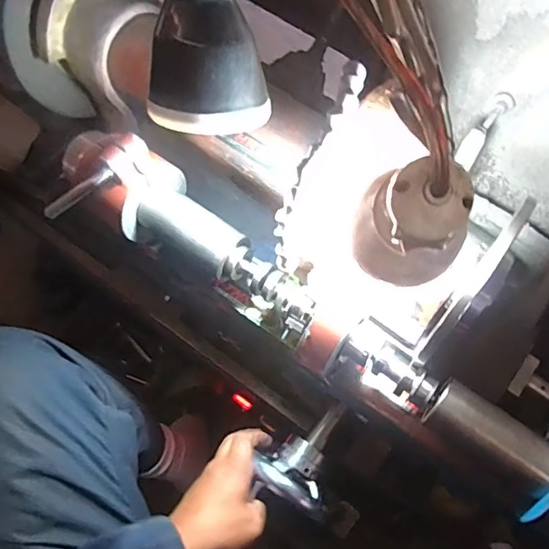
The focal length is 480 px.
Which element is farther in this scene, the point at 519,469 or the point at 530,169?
the point at 530,169

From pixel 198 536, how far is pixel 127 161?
339 mm

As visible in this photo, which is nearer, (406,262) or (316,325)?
(406,262)

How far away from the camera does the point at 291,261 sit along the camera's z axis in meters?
0.388

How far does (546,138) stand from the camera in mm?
578

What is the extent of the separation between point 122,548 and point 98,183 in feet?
1.025

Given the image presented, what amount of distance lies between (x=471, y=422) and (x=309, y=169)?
0.763ft

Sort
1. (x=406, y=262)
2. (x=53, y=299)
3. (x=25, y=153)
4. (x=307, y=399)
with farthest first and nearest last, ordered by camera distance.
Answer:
(x=53, y=299) → (x=25, y=153) → (x=307, y=399) → (x=406, y=262)

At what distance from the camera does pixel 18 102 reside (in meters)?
0.690

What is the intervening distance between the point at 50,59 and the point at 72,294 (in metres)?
0.545

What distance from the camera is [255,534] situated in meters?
0.436

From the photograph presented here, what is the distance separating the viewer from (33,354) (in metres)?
0.512

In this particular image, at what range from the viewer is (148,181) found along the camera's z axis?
1.545 ft

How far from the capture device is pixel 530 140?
596 mm

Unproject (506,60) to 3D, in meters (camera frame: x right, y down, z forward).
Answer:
(0.263, -0.239, 0.545)

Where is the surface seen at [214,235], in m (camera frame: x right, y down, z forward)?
(-0.052, -0.033, 0.454)

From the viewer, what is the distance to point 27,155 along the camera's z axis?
2.332 feet

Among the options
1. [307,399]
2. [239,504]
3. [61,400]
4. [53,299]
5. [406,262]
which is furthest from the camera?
[53,299]

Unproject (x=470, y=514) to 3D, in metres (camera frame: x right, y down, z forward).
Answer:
(0.337, 0.414, 0.760)

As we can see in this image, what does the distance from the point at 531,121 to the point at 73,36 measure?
1.674ft

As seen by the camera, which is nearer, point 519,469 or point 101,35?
point 519,469

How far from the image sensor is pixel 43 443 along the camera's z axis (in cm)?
48.1

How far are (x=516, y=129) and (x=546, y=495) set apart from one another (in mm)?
449
